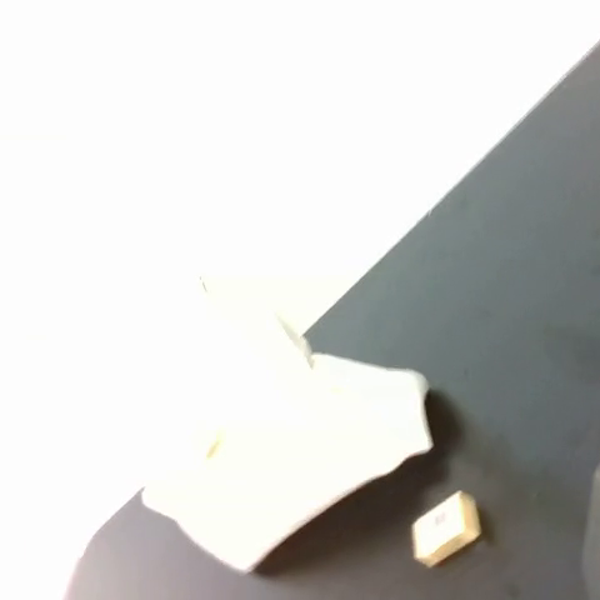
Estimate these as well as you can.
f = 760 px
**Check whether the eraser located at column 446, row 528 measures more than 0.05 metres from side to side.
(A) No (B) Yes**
A

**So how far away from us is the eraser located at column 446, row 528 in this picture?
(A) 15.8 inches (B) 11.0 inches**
A

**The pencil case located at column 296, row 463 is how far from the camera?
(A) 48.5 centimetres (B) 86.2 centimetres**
A

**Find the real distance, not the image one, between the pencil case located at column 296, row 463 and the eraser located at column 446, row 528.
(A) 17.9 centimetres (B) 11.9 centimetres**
B

